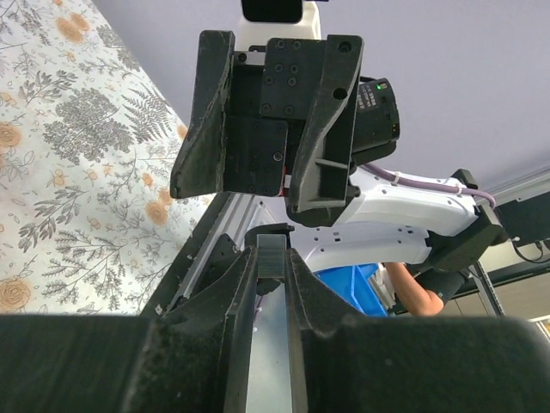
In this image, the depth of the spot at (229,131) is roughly 8.5 in.
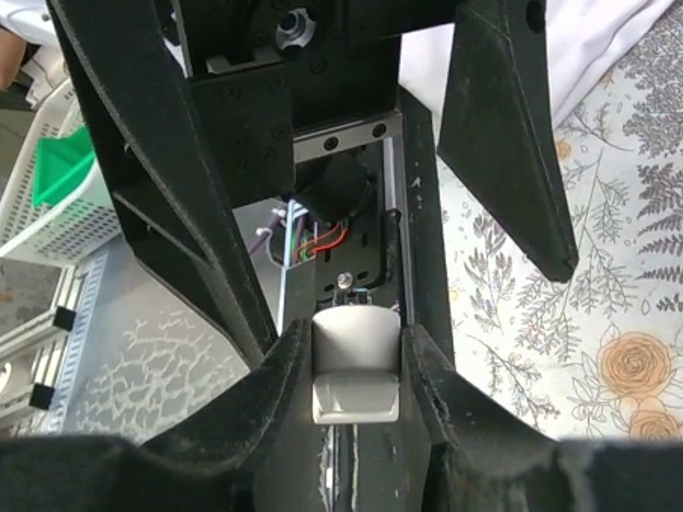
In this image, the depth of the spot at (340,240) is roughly 20.6 in.
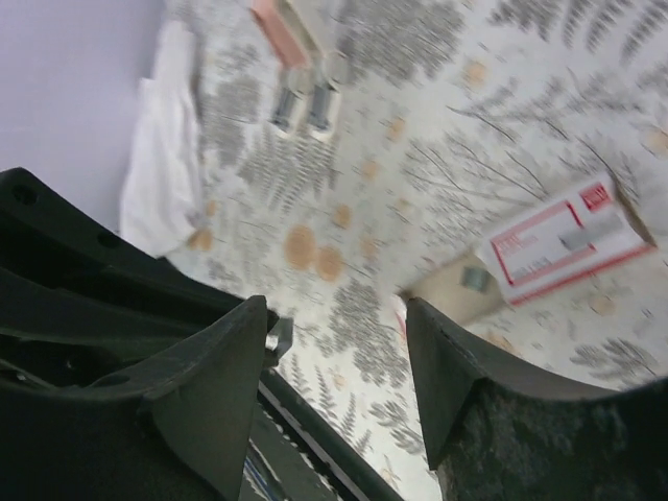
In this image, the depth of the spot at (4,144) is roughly 23.9 in.
